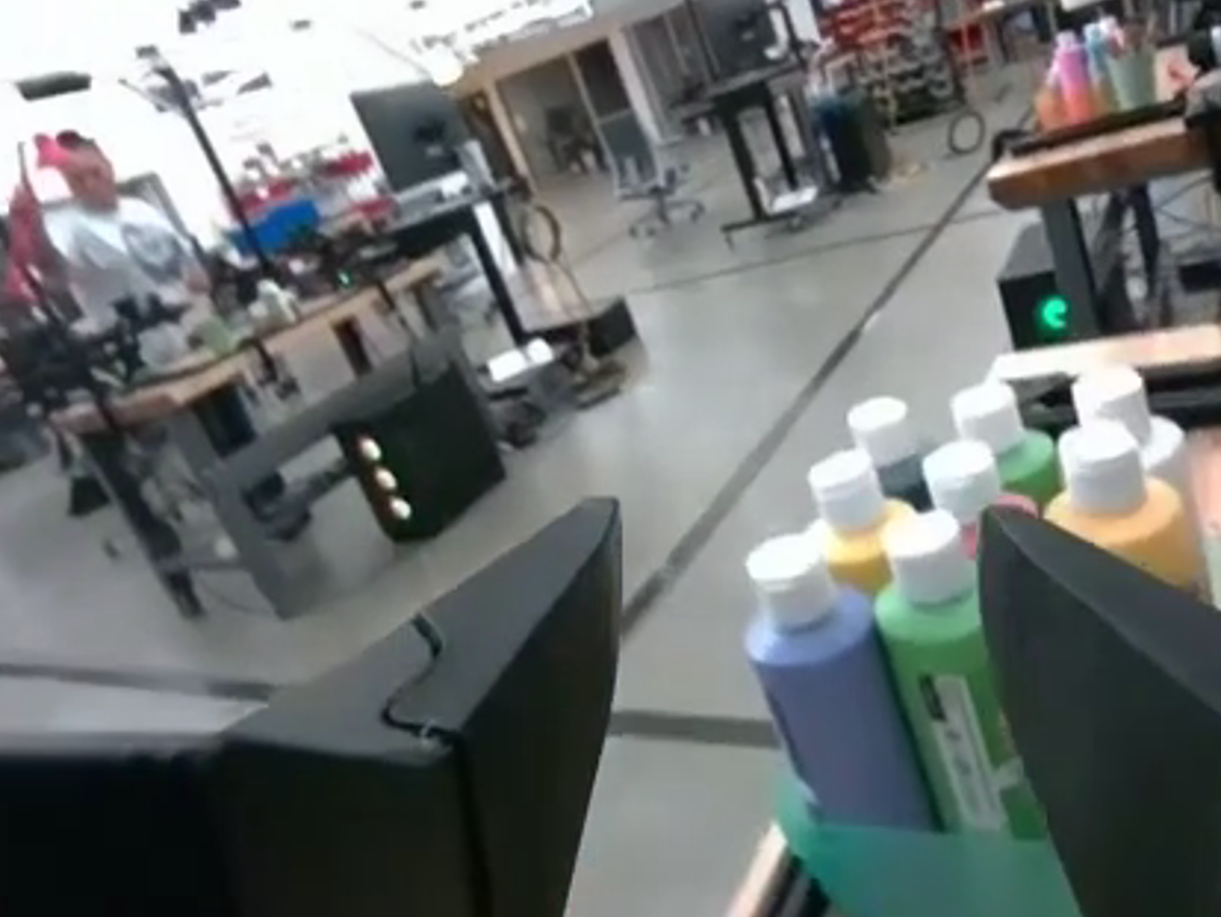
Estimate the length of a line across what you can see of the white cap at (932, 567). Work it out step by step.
Real size: about 2.9 cm
Opposite edges: (917, 518), (943, 600)
Size in the image = sqrt((943 - 917)^2 + (600 - 518)^2) = 86 px
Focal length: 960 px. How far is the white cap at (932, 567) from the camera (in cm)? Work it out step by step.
Distance = focal length * real size / size in the image = 960 * 2.9 / 86 = 32.4 cm
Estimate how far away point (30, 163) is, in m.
3.13
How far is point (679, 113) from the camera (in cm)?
558.6
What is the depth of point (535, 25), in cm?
548.4
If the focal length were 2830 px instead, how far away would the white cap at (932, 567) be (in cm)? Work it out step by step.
Distance = focal length * real size / size in the image = 2830 * 2.9 / 86 = 95.4 cm
